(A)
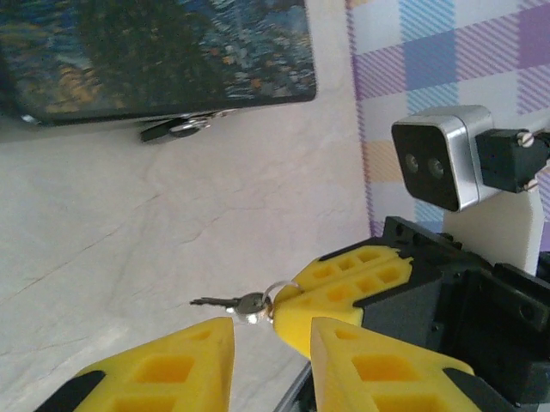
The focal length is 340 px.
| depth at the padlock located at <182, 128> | 0.222 m |
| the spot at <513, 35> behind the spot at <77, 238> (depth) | 0.334 m |
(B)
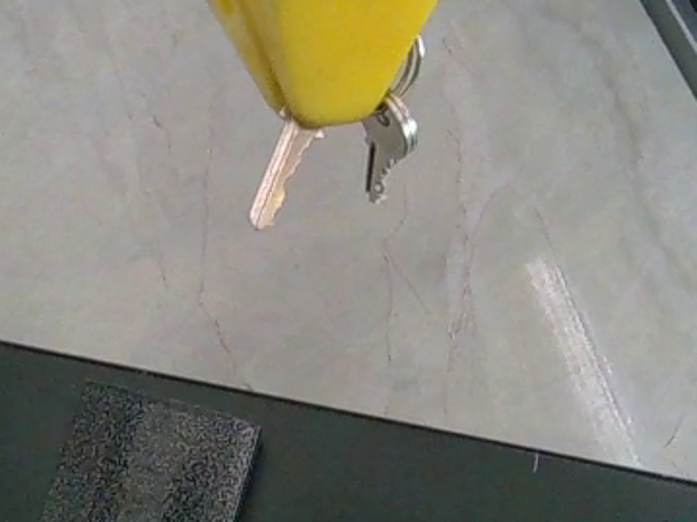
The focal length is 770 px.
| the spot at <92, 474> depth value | 0.121 m |
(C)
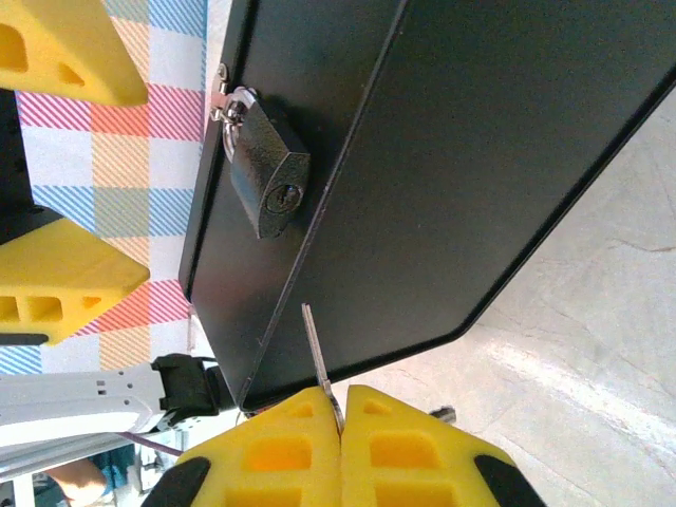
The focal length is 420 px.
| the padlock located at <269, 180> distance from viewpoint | 0.118 m |
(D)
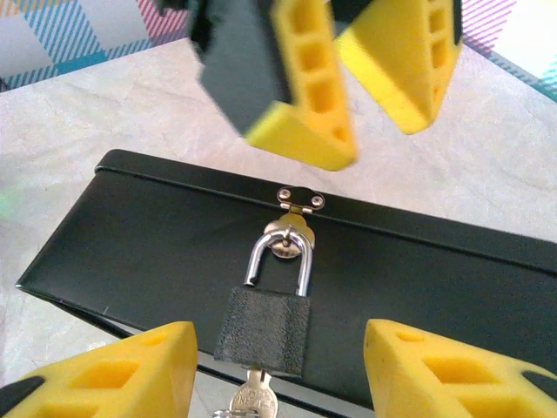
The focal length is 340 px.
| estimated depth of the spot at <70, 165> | 0.441 m |
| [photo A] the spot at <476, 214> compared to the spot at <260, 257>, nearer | the spot at <476, 214> |
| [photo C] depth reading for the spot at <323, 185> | 0.119 m |
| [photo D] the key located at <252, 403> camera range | 0.112 m |
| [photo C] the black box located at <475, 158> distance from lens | 0.142 m |
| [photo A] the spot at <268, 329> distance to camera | 0.382 m |
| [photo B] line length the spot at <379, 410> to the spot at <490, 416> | 0.045 m |
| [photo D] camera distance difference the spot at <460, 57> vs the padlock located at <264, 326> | 0.403 m |
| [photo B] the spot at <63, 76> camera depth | 0.374 m |
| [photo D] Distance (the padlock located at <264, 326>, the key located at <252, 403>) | 0.025 m |
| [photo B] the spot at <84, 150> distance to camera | 0.357 m |
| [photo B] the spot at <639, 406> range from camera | 0.324 m |
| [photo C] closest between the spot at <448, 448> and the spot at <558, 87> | the spot at <448, 448> |
